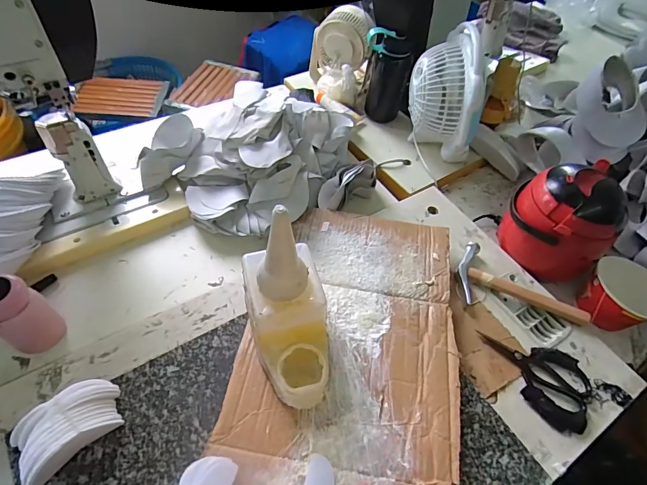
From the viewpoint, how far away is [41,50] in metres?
0.572

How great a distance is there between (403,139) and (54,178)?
31.21 inches

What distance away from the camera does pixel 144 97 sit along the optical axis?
1.553m

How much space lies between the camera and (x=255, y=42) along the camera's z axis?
186.0 centimetres

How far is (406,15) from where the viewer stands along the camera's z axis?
0.948 m

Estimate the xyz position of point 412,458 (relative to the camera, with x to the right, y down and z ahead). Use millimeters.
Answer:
(121, 295, 545)

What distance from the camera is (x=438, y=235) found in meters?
0.792

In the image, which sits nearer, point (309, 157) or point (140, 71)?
point (309, 157)

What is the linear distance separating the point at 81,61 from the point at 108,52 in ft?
6.901

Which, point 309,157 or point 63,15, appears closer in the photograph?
point 63,15

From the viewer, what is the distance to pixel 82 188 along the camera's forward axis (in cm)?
78.7

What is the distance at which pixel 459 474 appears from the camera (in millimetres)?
544

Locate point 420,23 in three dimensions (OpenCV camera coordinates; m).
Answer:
(0.232, -0.528, 0.961)

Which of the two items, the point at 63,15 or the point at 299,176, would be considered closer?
the point at 63,15

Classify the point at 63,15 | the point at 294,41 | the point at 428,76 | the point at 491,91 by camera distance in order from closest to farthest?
1. the point at 63,15
2. the point at 428,76
3. the point at 491,91
4. the point at 294,41

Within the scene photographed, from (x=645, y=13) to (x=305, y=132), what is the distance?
1909 millimetres

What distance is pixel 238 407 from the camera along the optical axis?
1.878 feet

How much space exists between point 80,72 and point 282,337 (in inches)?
20.40

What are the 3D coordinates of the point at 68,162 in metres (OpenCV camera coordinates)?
(-0.474, -0.148, 0.743)

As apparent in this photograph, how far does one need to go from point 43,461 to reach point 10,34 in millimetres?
561

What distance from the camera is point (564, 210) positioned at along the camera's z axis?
717mm

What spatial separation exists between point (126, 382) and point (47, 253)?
0.993 ft

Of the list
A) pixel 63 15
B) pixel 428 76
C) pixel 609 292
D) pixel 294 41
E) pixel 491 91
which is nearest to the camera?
pixel 63 15
